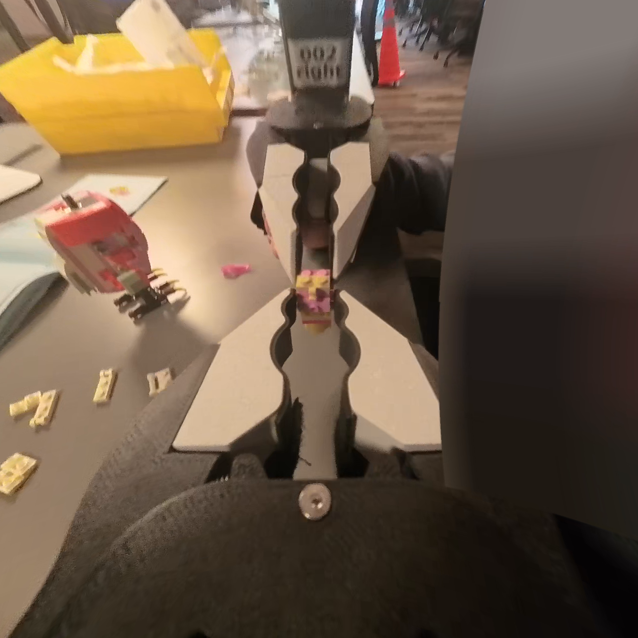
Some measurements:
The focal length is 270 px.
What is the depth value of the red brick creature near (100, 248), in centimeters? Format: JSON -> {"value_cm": 18.1}
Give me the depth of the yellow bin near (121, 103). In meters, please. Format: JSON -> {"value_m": 0.391}
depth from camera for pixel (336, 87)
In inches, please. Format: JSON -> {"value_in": 7.7}
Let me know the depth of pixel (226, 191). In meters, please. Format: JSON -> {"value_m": 0.352}
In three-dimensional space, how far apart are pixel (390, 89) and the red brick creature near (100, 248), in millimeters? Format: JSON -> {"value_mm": 3718}
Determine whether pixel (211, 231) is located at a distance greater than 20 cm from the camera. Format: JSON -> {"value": true}
